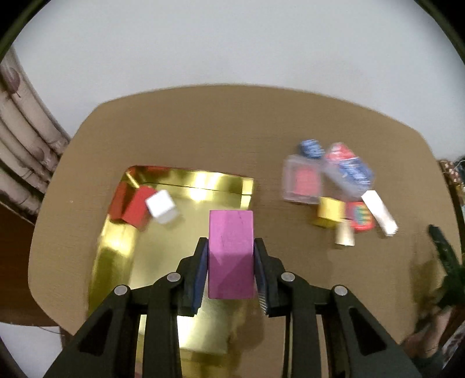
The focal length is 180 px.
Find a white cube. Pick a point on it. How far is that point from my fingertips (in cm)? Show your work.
Where the fingertips would meet: pixel (229, 242), depth: about 13.1 cm
White cube: pixel (160, 205), depth: about 21.0 cm
Ahead = object depth - fingertip depth = 21.0 - 13.1 = 7.9 cm
Right of the fingertips: about -8.6 cm
Down from the fingertips: about -2.3 cm
Straight-line distance = sqrt(ahead^2 + right^2 + down^2) = sqrt(7.9^2 + (-8.6)^2 + (-2.3)^2) = 11.9 cm
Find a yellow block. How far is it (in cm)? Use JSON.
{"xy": [331, 209], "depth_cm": 20.6}
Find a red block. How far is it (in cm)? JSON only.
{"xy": [136, 214], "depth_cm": 21.7}
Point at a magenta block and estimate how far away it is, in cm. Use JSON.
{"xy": [231, 227], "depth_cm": 11.3}
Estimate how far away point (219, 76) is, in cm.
35.6
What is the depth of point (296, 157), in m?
0.269
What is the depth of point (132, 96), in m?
0.368
